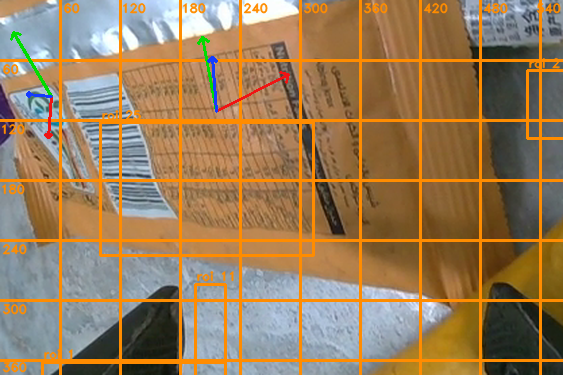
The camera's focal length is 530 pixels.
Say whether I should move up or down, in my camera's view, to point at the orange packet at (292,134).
up
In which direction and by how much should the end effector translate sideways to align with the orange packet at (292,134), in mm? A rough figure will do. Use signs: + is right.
-9
